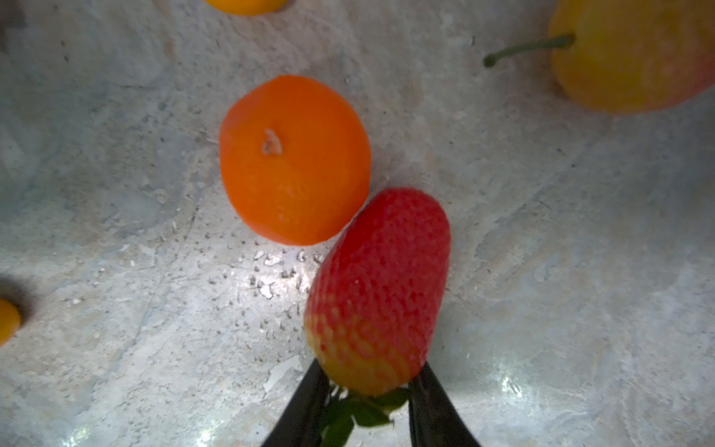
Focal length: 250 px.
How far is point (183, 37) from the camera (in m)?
0.084
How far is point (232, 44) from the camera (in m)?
0.084
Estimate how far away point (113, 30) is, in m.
0.084
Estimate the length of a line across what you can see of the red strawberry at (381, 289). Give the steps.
Actual size: about 4.0 cm
Edges: (317, 273), (440, 305)
Size in pixels = sqrt((440 - 317)^2 + (305 - 273)^2) = 127 px
